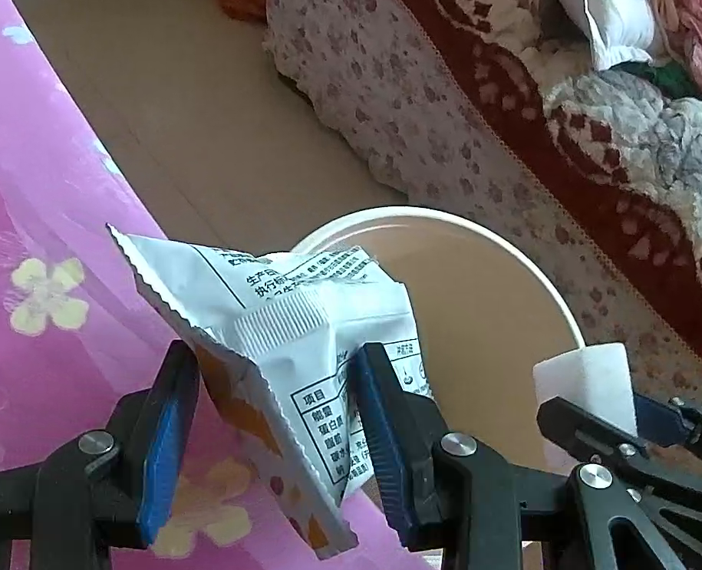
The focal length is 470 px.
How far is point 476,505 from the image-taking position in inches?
2.62

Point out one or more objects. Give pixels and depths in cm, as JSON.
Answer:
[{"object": "packet", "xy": [290, 347], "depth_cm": 10.6}]

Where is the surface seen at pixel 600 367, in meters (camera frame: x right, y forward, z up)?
(0.106, 0.177, -0.036)

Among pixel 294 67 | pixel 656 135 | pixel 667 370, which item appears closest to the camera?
pixel 656 135

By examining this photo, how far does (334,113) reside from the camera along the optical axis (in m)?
0.860

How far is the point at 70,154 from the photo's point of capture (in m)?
0.205

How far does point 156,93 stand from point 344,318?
0.922m

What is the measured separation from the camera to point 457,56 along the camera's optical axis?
0.550m

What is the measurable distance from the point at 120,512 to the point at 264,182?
789 millimetres

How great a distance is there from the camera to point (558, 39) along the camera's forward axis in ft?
1.787

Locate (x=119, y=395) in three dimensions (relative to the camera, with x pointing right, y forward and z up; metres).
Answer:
(-0.085, 0.159, -0.043)

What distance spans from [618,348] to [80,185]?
10.20 inches

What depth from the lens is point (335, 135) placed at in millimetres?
914

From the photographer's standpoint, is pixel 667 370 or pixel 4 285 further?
pixel 667 370

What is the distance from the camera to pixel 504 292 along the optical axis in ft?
1.294

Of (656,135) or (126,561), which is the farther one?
(656,135)

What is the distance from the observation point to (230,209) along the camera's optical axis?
765 millimetres

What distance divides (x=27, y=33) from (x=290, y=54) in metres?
0.679
